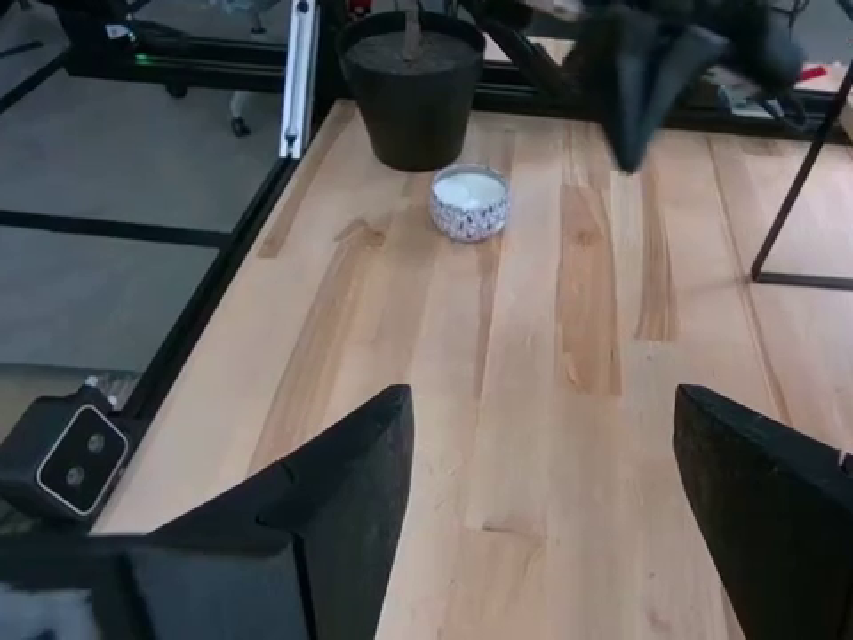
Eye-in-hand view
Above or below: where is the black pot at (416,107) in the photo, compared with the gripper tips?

Above.

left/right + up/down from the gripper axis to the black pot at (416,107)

3.0 in to the left and 2.0 in up.

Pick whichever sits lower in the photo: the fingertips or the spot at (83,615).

The spot at (83,615).

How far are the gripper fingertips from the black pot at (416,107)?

15.6 in.

